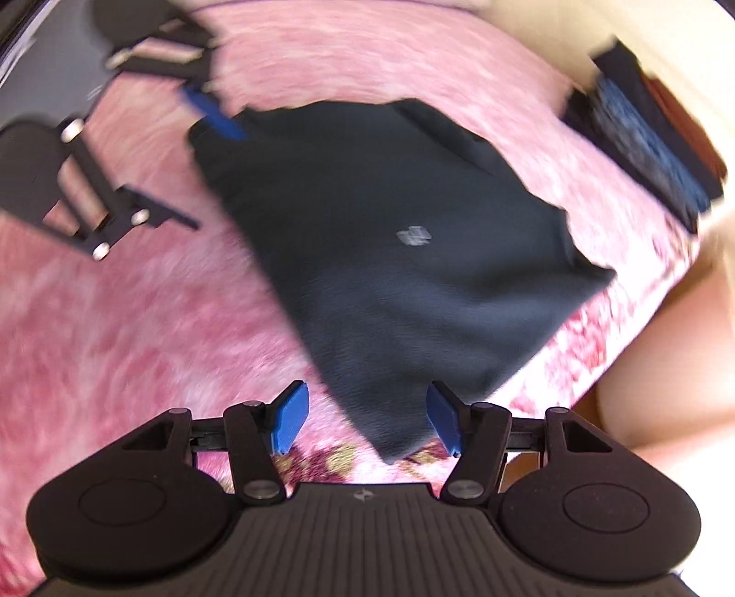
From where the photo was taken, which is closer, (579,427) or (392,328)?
(579,427)

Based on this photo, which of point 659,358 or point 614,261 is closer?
point 614,261

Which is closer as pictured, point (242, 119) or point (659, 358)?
point (242, 119)

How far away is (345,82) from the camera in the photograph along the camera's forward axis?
333 mm

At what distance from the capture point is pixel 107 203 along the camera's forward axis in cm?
10.8

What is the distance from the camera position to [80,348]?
0.157 metres

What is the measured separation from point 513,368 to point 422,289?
77mm

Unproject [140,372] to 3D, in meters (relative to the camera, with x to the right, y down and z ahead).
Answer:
(-0.127, 0.031, 0.164)

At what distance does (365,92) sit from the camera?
32.9 cm

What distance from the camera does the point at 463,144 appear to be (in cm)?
24.7

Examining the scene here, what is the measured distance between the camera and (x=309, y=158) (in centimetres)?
21.5

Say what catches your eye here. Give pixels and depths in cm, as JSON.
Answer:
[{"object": "garment", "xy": [394, 441], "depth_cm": 17.3}]

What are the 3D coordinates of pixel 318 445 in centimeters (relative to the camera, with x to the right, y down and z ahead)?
(-2.4, 6.7, 17.2)

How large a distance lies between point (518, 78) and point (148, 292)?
2.296 feet

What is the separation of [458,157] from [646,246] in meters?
0.337

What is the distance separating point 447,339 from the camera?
193mm

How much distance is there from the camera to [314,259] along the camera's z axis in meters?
0.189

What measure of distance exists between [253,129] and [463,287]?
0.193 metres
